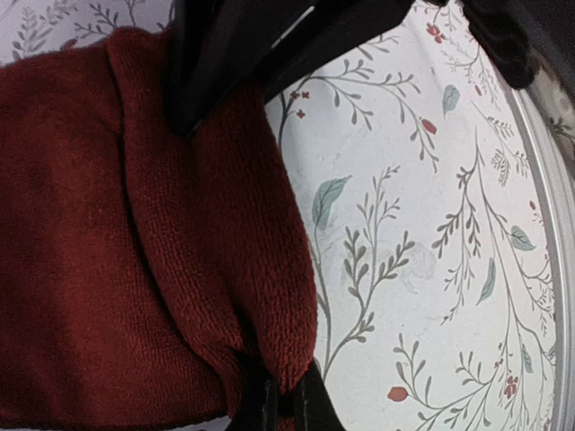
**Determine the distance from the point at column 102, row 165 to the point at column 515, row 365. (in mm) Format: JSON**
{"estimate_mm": 236}

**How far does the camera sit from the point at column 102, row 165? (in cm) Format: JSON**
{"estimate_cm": 9}

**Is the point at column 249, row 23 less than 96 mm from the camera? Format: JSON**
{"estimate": true}

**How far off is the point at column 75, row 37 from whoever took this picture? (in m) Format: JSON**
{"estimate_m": 0.10}

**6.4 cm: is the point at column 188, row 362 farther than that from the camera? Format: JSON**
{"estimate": true}

